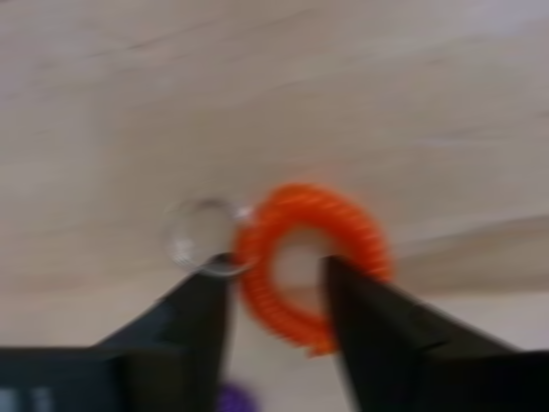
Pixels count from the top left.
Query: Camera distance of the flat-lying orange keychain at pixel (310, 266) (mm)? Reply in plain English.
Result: It's roughly 111 mm from the lens.
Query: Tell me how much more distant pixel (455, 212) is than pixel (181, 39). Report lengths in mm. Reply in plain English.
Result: I'd say 24 mm.
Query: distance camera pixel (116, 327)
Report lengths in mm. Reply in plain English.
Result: That's 128 mm.
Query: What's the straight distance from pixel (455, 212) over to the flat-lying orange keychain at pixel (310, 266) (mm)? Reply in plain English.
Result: Around 43 mm, point to point.
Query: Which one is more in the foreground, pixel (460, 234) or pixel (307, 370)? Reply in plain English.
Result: Pixel (460, 234) is in front.
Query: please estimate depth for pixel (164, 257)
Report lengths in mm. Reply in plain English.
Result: Roughly 113 mm from the viewpoint.
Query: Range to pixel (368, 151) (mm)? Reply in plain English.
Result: It's roughly 98 mm from the lens.
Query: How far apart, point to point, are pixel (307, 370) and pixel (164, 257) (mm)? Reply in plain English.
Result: Approximately 70 mm.
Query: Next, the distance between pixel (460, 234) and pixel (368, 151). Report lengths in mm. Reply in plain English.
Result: Roughly 39 mm.
